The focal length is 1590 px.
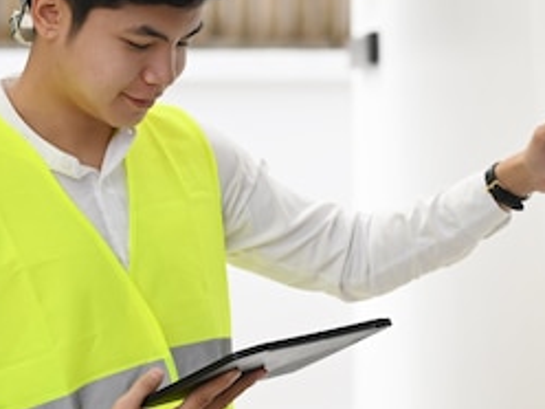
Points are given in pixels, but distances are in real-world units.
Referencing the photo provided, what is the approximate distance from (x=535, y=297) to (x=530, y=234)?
9 centimetres

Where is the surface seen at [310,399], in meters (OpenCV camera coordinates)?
(0.16, 0.82, 6.76)

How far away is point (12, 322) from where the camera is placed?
1.68m

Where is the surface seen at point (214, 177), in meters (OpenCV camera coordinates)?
(-0.07, -0.03, 1.89)

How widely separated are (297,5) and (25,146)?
17.4 ft

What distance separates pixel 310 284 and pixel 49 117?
1.42ft

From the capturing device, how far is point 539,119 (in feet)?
6.35

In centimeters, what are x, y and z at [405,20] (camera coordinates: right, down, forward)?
(28, -39, 338)

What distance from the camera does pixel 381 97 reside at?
398 centimetres

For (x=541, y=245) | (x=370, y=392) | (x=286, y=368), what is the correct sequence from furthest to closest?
(x=370, y=392) > (x=541, y=245) > (x=286, y=368)

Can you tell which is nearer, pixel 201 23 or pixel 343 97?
pixel 201 23

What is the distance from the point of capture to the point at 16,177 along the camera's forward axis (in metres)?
1.72

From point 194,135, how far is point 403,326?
1.75 m

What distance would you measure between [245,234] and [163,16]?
38 centimetres

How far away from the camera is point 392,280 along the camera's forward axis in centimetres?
197

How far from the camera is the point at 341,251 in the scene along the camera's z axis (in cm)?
197

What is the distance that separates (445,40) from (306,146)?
3921 millimetres

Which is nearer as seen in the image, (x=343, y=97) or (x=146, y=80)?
(x=146, y=80)

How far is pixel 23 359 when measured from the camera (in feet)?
5.54

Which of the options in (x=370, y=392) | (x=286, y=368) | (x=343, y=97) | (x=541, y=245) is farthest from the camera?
(x=343, y=97)

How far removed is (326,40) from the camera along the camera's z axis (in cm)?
687

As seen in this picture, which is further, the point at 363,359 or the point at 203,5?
the point at 363,359

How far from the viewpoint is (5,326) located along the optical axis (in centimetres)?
168
